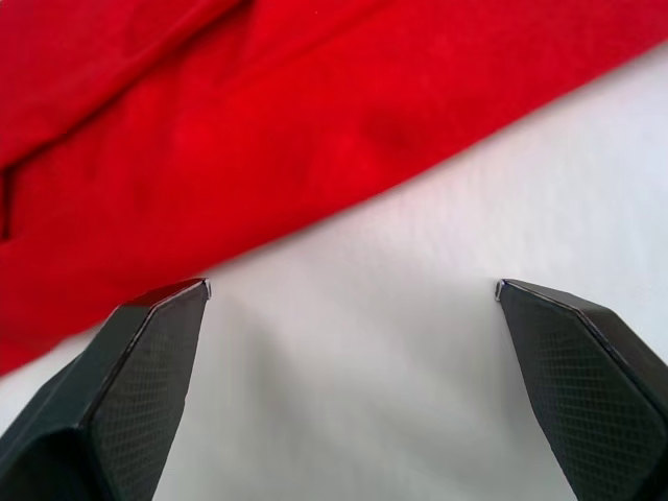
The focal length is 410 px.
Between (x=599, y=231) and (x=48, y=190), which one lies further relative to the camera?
(x=48, y=190)

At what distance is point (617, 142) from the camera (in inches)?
3.72

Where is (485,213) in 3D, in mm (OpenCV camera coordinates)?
(39, -9, 104)

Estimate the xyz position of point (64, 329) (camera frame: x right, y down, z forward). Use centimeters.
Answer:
(-10.0, 3.0, 15.0)

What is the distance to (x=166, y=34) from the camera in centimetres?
14.0

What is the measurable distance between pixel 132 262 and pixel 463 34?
12.0cm

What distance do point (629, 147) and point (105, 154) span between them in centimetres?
16.7

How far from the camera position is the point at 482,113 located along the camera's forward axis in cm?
10.5

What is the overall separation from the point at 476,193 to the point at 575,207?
0.076 ft

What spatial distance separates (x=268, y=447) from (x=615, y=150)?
12.1cm

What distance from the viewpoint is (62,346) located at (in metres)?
0.158

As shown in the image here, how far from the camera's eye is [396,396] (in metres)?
0.108

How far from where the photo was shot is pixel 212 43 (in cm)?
13.9

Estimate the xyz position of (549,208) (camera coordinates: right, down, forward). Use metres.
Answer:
(0.052, -0.010, 0.099)

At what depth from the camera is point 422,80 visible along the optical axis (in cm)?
10.6

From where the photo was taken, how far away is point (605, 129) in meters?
0.096

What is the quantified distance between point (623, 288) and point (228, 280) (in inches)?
4.22

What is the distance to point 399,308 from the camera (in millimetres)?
110

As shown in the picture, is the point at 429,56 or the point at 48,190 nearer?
the point at 429,56
